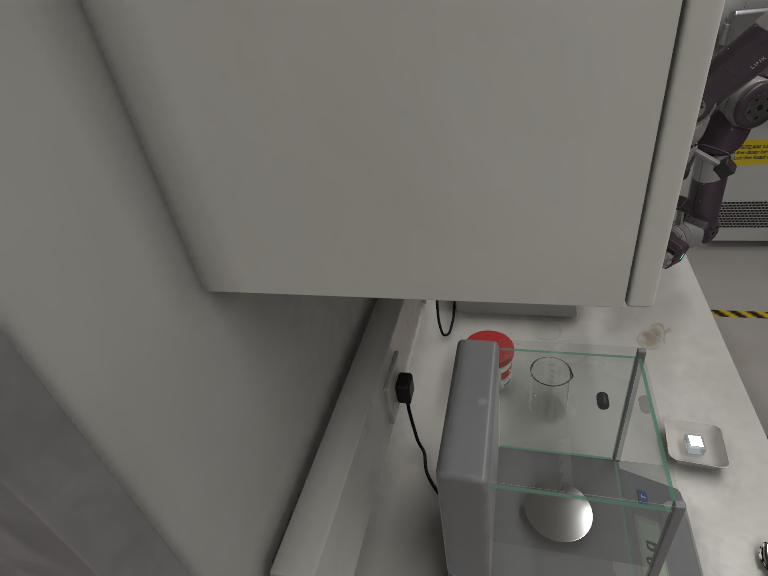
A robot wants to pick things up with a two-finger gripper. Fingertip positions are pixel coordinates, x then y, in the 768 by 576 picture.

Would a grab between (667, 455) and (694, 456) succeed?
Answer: No

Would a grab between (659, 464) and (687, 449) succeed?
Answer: No

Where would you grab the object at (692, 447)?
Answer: [[676, 446], [709, 450]]

